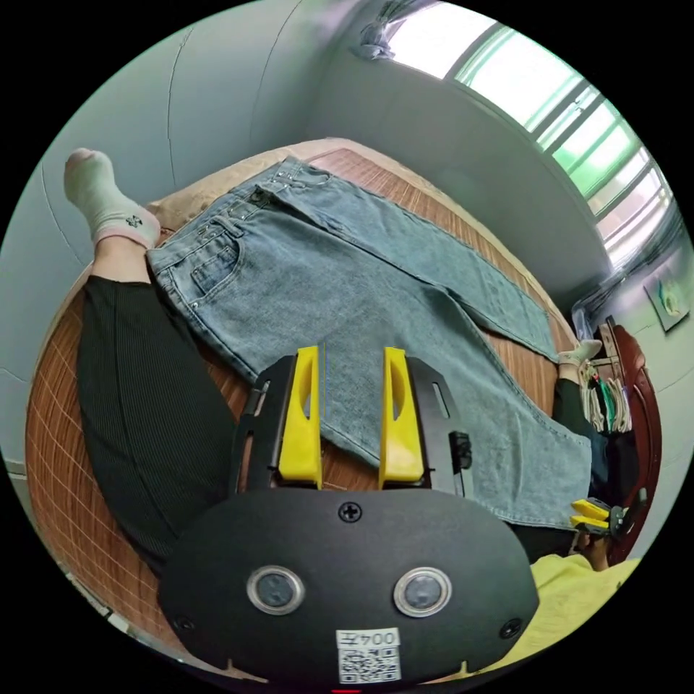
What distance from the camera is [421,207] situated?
520mm

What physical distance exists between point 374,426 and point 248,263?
10.79 inches

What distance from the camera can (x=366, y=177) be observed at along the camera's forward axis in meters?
0.483

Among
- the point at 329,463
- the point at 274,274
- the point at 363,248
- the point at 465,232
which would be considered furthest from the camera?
the point at 465,232

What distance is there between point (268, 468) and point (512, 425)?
0.438 meters

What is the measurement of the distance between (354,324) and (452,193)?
97.6 centimetres

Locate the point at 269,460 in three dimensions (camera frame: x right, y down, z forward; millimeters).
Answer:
(-28, 38, 63)

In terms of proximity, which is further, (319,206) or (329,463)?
(319,206)

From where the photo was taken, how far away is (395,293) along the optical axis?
0.316 metres

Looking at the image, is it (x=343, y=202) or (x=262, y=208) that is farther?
(x=343, y=202)

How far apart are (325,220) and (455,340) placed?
1.030 feet

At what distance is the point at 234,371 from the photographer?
22.1 cm

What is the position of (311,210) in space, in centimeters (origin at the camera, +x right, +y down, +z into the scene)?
(-6.8, -26.0, 31.8)

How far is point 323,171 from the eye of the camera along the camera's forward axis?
385 millimetres

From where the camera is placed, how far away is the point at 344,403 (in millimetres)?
239

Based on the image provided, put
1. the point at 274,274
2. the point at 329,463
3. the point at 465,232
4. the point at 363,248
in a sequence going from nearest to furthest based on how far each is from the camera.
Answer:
the point at 329,463 → the point at 274,274 → the point at 363,248 → the point at 465,232

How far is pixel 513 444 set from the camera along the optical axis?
30.0 centimetres

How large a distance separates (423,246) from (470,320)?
0.210 meters

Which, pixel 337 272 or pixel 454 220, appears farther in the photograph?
pixel 454 220

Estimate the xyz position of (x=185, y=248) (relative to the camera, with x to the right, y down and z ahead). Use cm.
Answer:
(-24.0, -15.3, 21.8)

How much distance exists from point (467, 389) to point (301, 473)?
1.042 ft

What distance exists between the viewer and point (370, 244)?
0.338 m

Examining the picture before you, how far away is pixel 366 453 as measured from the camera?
226mm
